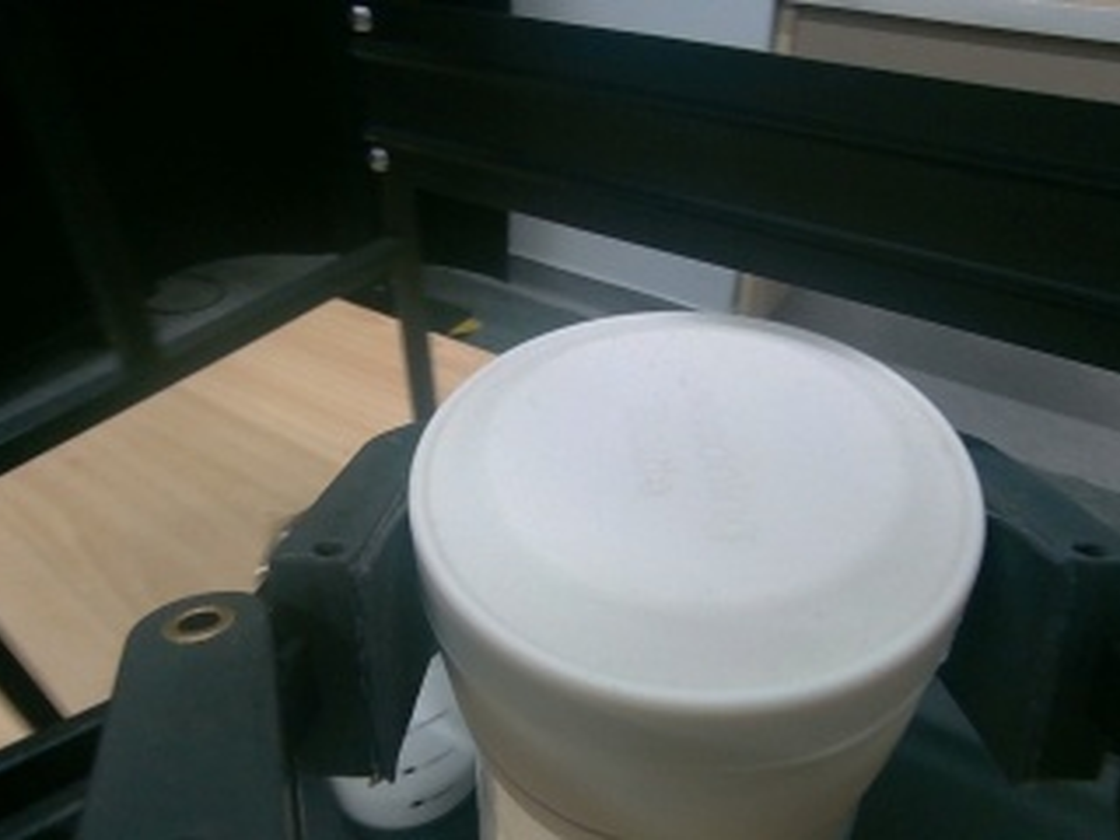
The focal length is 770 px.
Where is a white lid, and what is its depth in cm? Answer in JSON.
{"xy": [698, 502], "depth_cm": 7.6}
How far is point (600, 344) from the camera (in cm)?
9.5
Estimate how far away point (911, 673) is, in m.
0.065
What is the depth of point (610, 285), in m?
1.872
